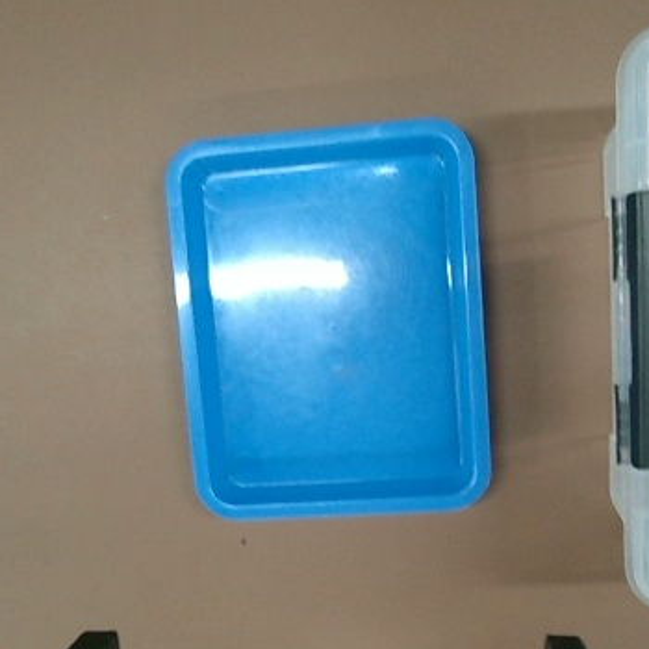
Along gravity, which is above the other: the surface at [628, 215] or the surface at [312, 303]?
the surface at [628, 215]
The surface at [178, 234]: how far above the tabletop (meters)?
~0.023 m
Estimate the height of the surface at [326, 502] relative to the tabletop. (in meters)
~0.022 m
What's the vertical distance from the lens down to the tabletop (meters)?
~0.647 m
